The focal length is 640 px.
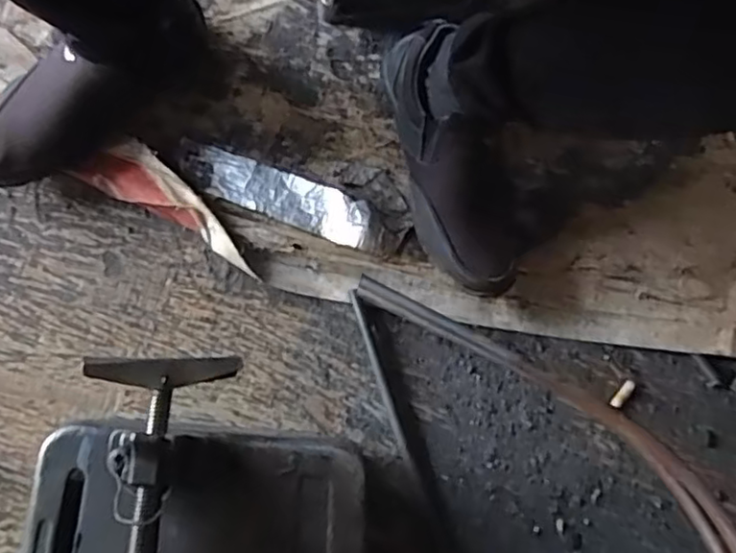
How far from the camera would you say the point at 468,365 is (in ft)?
2.050

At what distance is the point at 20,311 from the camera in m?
0.568

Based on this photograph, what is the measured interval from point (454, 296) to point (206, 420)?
10.15 inches

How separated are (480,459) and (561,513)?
0.081 metres

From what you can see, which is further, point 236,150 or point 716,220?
point 716,220

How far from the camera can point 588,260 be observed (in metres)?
0.661

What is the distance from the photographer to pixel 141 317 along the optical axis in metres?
0.585

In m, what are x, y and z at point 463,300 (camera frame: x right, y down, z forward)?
(0.088, 0.020, 0.637)

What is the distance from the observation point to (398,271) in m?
0.633

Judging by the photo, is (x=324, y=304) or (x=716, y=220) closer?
(x=324, y=304)

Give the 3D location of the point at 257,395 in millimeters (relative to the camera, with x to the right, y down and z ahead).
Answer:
(-103, 105, 588)

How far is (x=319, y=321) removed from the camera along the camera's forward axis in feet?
2.006

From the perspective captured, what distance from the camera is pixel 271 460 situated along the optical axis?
0.512 metres

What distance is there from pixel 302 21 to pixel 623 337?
45.5 centimetres

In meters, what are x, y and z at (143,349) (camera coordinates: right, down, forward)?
(-0.208, 0.066, 0.579)

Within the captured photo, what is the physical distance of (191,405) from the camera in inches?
22.62

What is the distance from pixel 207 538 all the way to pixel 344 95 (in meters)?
0.432

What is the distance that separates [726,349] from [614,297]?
0.109 metres

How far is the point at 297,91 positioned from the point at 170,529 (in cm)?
42.4

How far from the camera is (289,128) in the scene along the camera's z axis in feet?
2.103

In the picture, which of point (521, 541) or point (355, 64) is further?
point (355, 64)
